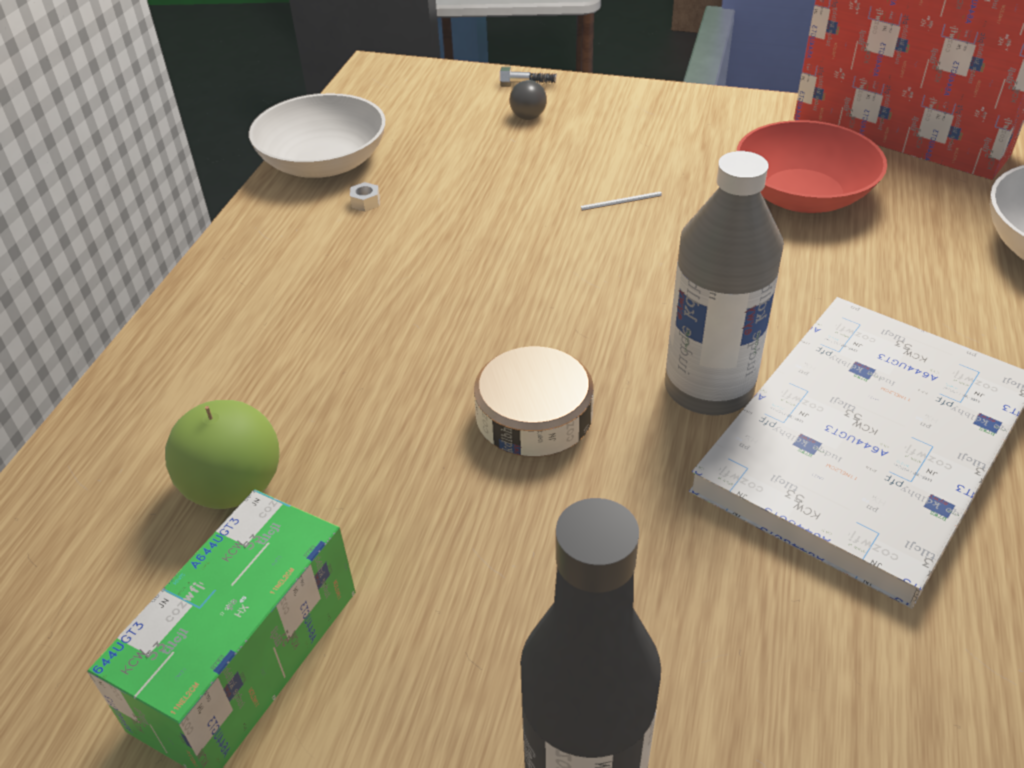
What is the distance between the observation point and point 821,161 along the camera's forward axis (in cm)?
93.4

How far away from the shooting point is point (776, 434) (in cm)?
66.7

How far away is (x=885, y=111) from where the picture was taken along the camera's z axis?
37.28 inches

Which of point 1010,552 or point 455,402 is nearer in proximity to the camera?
point 1010,552

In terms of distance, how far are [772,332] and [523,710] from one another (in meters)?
0.44

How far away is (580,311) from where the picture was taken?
31.51 inches

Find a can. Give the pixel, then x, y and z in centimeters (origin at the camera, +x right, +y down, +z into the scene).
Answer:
(534, 401), at (1.6, 1.2, 67.7)

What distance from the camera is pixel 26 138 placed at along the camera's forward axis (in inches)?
41.13

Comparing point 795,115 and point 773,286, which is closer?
point 773,286

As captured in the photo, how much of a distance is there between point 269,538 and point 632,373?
1.025ft

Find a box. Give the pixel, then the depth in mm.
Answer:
(227, 632), 514 mm

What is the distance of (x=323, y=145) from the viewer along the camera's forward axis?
99.6 cm

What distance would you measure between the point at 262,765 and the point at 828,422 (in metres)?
0.42

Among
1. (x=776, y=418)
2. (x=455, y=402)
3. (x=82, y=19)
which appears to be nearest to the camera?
(x=776, y=418)

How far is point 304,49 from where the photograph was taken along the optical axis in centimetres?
239.0

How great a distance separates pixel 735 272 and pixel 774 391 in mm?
117

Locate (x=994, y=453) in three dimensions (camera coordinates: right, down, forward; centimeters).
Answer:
(32.1, 4.6, 64.9)

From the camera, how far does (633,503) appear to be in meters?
0.65

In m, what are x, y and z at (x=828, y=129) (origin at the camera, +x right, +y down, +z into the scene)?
(0.301, -0.242, 0.930)
